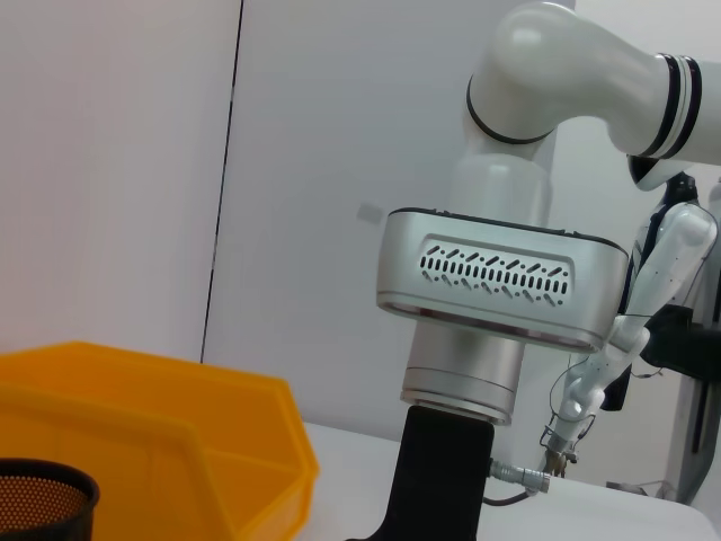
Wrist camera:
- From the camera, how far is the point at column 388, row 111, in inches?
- 31.8 inches
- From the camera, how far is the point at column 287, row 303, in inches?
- 33.3 inches
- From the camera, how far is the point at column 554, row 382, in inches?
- 81.4 inches
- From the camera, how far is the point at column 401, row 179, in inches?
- 31.7 inches
